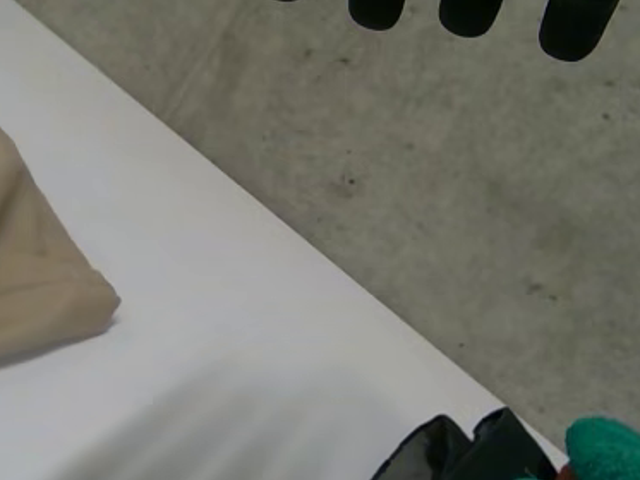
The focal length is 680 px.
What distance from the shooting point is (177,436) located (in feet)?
1.13

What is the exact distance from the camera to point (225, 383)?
408 millimetres

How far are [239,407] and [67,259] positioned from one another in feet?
0.43

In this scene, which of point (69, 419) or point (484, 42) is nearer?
point (69, 419)

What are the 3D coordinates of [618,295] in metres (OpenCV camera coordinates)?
(0.268, 0.051, 0.634)

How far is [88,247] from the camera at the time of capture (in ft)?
1.45

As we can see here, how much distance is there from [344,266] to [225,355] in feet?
0.96

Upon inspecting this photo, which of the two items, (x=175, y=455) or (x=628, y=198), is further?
(x=628, y=198)

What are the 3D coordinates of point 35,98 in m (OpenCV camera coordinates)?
(-0.261, -0.130, 0.601)

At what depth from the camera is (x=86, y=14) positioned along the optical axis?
0.76 meters

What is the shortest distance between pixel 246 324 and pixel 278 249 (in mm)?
174

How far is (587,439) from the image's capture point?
0.37 meters

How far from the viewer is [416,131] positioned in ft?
2.18

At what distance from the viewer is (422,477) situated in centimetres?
39.6

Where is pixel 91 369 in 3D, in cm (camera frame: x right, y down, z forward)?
(-12.0, 6.8, 34.5)

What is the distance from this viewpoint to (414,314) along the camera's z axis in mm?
696

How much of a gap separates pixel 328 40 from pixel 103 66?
0.27 metres

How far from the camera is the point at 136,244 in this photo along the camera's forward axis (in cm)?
48.1

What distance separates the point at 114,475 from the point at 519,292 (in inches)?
18.25

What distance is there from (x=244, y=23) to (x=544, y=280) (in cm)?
39.1
